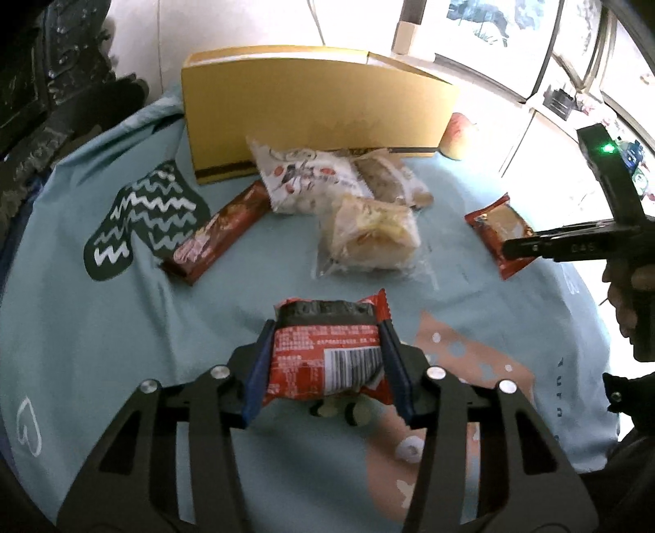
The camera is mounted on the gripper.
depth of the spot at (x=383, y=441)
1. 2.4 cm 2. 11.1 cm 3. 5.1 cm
2
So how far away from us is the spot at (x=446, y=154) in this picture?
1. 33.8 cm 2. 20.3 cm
1
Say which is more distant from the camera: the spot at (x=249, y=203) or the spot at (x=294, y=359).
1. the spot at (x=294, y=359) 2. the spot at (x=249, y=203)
2
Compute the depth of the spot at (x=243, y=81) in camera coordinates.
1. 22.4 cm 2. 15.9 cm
2
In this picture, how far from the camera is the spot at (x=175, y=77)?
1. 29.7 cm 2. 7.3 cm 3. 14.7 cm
1
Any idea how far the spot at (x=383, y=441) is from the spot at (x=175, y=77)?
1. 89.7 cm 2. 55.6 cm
2
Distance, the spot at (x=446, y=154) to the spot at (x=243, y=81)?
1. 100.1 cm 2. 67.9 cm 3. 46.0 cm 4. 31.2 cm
4
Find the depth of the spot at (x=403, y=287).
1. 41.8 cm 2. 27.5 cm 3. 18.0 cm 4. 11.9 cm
3
